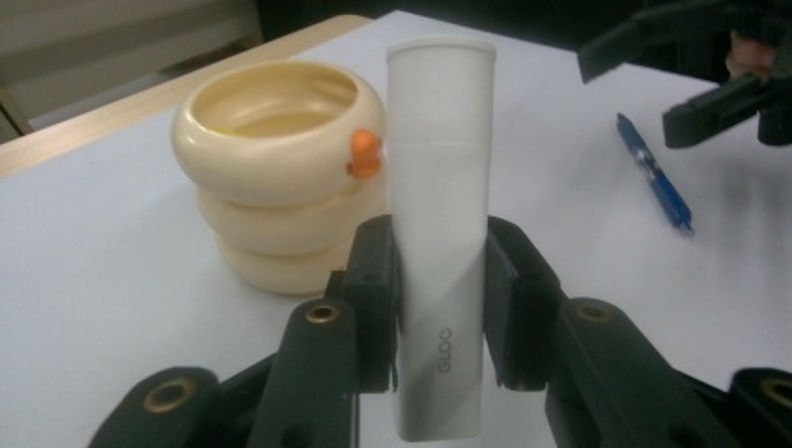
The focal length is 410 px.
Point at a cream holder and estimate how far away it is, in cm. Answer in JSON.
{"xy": [279, 189], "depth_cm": 17.2}
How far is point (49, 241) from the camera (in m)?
0.26
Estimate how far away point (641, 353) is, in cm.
6.0
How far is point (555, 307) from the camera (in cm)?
7.5
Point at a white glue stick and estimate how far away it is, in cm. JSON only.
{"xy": [441, 66], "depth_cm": 8.2}
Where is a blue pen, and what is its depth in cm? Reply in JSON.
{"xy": [667, 193], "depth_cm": 28.5}
